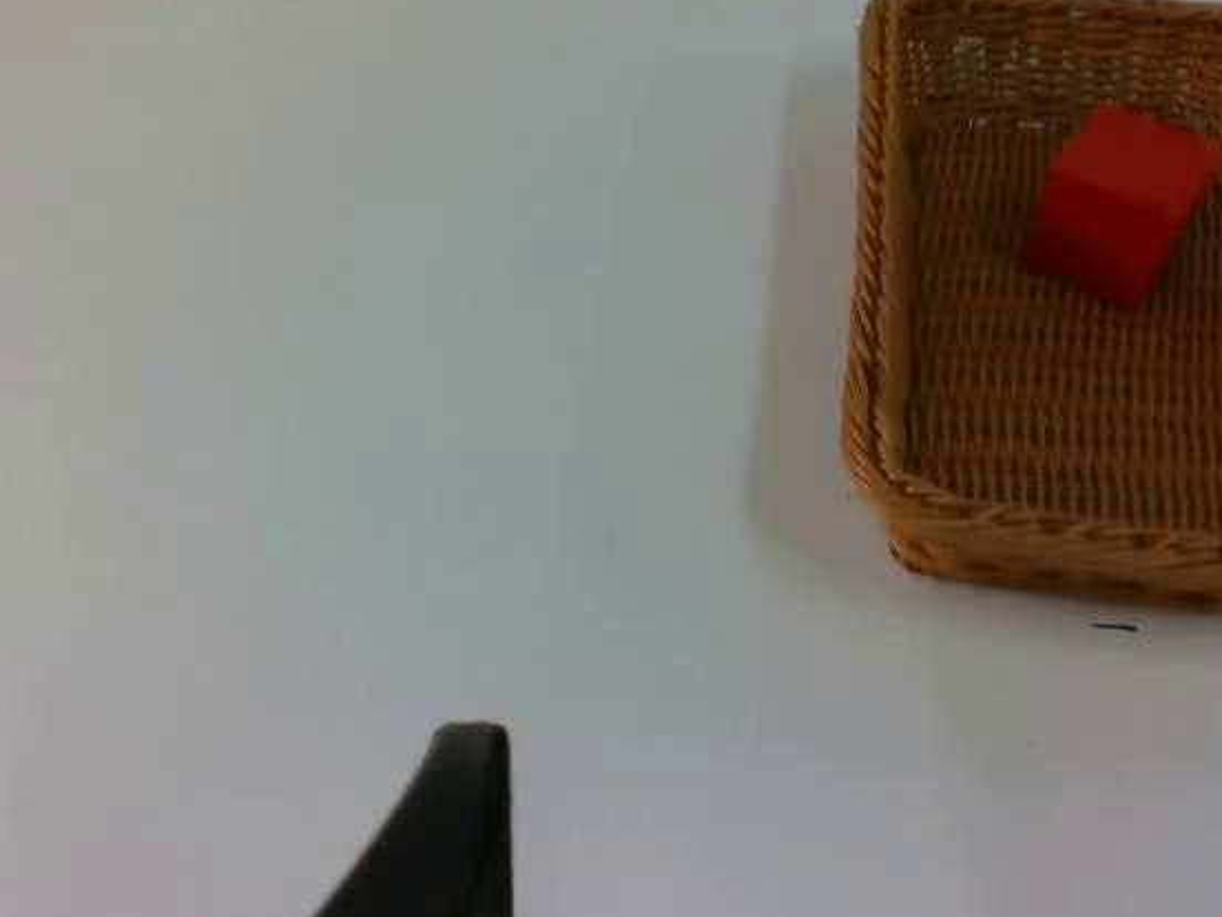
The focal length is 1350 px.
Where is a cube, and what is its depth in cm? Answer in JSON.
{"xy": [1119, 202], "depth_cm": 48.8}
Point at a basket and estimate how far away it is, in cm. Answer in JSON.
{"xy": [864, 351], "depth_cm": 44.4}
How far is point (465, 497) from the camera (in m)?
0.487
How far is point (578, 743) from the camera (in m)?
0.427
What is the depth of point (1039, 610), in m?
0.457
